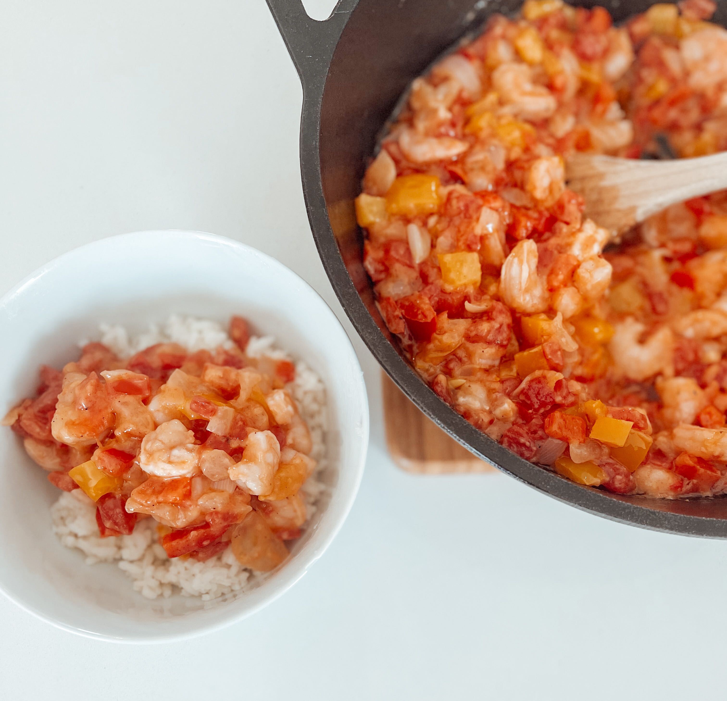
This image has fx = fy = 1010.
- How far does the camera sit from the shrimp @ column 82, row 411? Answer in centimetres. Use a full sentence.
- The picture puts the shrimp @ column 82, row 411 at a depth of 35.6 cm.
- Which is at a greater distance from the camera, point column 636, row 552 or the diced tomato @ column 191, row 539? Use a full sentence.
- Between point column 636, row 552 and the diced tomato @ column 191, row 539, the object deeper in the scene is point column 636, row 552.
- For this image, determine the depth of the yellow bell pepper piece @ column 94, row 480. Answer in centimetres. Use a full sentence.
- Relative to the camera, the yellow bell pepper piece @ column 94, row 480 sits at a depth of 35.8 cm.
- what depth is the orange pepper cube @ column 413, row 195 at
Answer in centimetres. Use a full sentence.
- The camera sees the orange pepper cube @ column 413, row 195 at a depth of 41.0 cm.
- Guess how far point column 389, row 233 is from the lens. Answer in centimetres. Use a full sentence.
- From the look of it, point column 389, row 233 is 41.1 cm from the camera.
